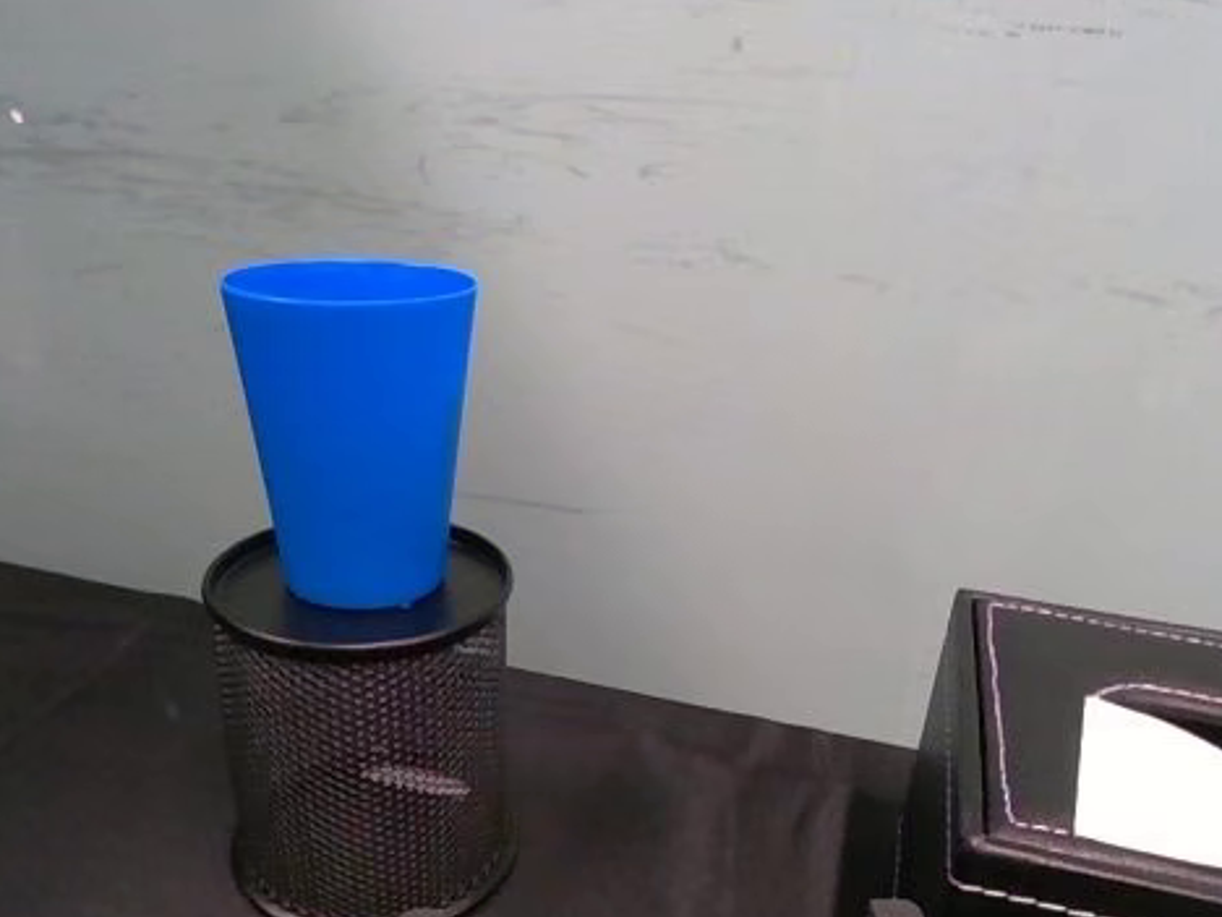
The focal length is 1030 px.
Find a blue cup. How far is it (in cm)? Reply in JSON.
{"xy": [353, 348], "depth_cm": 23.2}
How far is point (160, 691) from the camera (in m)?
0.404
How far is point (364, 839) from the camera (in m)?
0.280
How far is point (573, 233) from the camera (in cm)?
65.2
